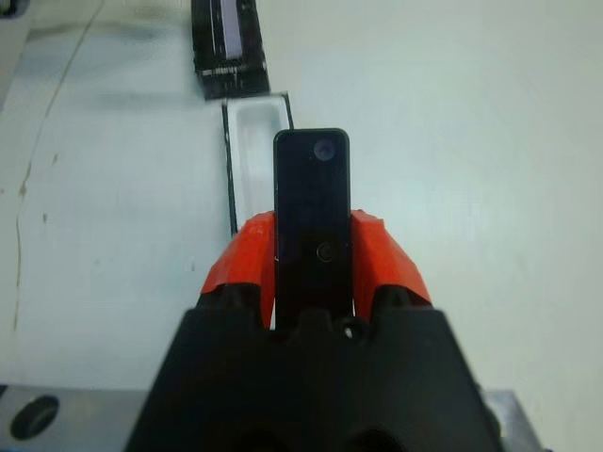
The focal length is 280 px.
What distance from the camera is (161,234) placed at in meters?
0.194

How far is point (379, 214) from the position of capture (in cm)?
19.7

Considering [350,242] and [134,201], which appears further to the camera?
[134,201]

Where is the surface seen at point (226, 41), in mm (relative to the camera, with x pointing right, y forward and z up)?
(-62, 207, 150)

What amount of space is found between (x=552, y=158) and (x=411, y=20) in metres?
0.165

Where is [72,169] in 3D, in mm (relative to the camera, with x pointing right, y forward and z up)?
(-178, 208, 55)

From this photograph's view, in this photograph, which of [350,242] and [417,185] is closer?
[350,242]

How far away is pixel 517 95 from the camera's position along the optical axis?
0.222 metres

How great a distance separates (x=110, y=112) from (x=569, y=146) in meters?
0.357

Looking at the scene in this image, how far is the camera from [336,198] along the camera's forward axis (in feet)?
0.367

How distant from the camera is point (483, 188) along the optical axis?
201mm

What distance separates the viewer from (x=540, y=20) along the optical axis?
243 millimetres

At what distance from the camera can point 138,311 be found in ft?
0.591

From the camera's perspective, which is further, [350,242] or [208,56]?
[208,56]

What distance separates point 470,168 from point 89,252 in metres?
0.275

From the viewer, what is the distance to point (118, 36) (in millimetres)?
243

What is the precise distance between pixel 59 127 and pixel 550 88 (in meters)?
0.395

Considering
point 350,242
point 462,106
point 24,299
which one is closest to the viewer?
point 350,242

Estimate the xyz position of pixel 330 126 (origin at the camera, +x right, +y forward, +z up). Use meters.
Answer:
(0.015, 0.216, 0.090)

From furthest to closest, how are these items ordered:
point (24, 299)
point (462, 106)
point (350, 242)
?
1. point (462, 106)
2. point (24, 299)
3. point (350, 242)

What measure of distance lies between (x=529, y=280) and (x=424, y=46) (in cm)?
20.3

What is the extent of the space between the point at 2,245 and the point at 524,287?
0.358 m

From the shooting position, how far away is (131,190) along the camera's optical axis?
0.203m
